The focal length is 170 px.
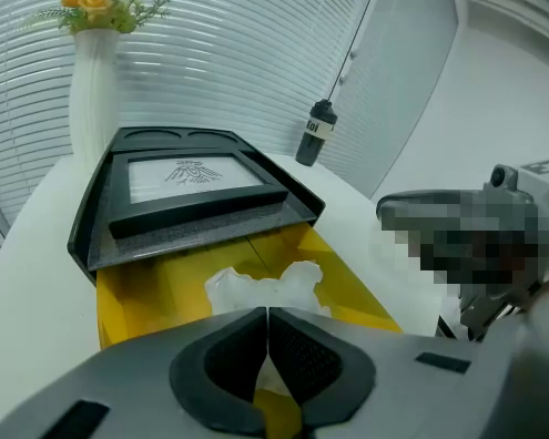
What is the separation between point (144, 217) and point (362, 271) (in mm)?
274

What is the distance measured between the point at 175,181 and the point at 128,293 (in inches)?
4.03

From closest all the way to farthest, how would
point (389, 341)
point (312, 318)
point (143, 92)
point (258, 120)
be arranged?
point (389, 341)
point (312, 318)
point (143, 92)
point (258, 120)

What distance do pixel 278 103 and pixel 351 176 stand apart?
67.4cm

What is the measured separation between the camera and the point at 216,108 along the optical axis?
37.6 centimetres

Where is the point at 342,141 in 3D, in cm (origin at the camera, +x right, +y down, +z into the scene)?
(31.0, -35.8, 70.3)

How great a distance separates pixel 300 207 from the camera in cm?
17.8

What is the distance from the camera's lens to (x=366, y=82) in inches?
21.07

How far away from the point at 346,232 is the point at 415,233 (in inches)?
8.04

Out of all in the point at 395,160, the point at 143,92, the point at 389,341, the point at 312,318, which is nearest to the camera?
the point at 389,341

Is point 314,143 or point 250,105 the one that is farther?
point 314,143

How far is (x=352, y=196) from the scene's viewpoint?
469 millimetres

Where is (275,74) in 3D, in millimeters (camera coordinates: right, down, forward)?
(7, -408, 389)

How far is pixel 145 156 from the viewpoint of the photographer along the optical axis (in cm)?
13.9

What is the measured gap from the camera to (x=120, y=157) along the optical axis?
12.2cm

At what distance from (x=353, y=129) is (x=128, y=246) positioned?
0.869m

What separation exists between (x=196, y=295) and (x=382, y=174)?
148.7 centimetres

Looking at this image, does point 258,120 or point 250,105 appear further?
point 258,120

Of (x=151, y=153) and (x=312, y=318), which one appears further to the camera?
(x=151, y=153)

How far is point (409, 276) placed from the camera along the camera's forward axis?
0.870 feet

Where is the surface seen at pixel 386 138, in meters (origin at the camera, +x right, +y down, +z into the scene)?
(0.701, -0.512, 0.890)

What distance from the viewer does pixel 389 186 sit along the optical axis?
1248mm

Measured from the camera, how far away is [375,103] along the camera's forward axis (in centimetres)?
64.3
